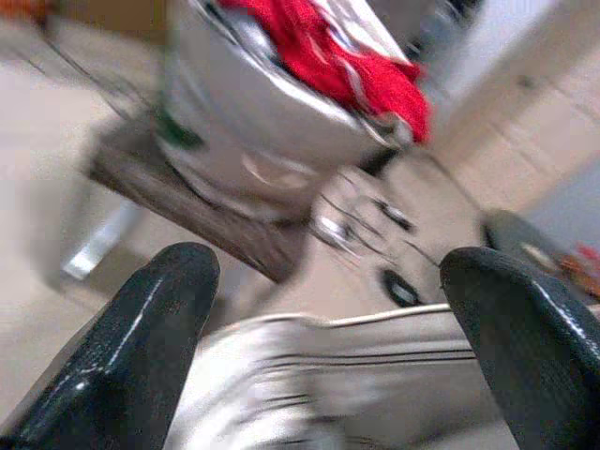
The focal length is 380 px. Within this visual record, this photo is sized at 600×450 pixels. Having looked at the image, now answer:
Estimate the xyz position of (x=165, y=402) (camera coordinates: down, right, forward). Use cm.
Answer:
(3.5, -2.8, 7.6)

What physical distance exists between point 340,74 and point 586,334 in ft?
1.594

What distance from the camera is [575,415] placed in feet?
0.200

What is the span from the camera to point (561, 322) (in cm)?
6.5

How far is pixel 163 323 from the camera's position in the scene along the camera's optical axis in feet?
0.233

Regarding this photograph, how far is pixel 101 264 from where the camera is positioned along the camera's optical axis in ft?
2.925

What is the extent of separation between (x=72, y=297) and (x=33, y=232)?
180 millimetres

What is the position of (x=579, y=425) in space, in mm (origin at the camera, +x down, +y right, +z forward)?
(31, 44, 60)

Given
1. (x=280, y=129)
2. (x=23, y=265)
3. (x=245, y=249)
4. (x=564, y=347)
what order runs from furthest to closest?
(x=23, y=265) → (x=245, y=249) → (x=280, y=129) → (x=564, y=347)

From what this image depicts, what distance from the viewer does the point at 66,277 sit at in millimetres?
827

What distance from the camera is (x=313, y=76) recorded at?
0.484 metres

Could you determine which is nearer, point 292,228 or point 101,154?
point 101,154

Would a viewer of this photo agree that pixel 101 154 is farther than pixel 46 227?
No

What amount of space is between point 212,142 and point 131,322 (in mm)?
526

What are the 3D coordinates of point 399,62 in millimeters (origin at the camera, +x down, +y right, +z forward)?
(-272, 160, 629)

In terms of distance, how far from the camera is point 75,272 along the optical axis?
841mm

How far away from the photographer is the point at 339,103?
0.513m

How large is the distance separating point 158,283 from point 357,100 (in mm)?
476

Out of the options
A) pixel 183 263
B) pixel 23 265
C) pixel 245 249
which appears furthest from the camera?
pixel 23 265

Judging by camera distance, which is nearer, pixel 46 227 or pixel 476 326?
pixel 476 326

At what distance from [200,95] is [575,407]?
0.535 metres

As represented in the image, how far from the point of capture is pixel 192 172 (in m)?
0.602

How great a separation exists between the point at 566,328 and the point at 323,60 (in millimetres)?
492
